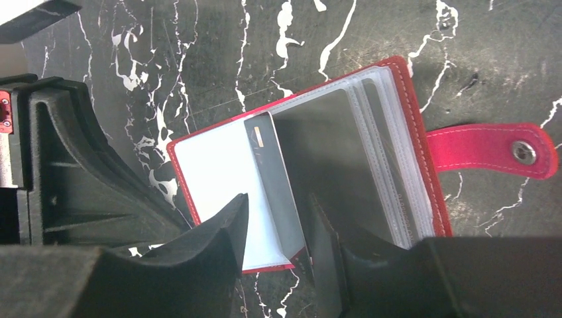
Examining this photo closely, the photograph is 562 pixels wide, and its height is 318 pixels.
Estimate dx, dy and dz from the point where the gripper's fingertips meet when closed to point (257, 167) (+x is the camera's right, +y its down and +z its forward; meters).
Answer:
(-0.006, -0.014, 0.018)

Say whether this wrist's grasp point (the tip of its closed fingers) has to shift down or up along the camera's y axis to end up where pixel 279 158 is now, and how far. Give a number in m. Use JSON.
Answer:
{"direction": "up", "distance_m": 0.019}

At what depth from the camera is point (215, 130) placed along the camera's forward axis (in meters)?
0.177

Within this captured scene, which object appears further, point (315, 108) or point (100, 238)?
point (100, 238)

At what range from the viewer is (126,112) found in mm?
214

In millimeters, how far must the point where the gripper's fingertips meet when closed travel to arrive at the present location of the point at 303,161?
27

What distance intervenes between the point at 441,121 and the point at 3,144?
210mm

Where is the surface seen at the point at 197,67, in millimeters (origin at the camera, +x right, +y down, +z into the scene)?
(-54, -60, 184)

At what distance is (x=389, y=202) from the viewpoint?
14.5 centimetres

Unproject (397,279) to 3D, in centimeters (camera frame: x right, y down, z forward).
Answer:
(1.8, 1.8, 4.4)

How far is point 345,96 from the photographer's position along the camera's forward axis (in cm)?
13.7

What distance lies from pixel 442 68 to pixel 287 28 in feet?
0.270

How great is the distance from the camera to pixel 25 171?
14.1cm

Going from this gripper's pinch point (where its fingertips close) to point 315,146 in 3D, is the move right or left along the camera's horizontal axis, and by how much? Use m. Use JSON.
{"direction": "right", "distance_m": 0.025}

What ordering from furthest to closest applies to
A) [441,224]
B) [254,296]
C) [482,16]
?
[254,296] > [441,224] > [482,16]

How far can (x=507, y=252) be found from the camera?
0.107 ft

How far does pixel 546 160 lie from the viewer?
0.096 meters

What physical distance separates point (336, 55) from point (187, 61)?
0.096m

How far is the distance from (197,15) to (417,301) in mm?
189

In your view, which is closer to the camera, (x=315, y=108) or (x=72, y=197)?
(x=315, y=108)

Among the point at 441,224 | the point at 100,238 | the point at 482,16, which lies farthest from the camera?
the point at 100,238

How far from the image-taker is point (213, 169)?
0.182 m

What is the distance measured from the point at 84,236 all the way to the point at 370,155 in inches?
7.00

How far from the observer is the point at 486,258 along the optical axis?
0.106ft

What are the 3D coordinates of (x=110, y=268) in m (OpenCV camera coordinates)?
(-0.021, 0.013, 0.035)

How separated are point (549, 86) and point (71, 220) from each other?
0.830ft

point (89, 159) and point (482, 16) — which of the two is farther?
point (89, 159)
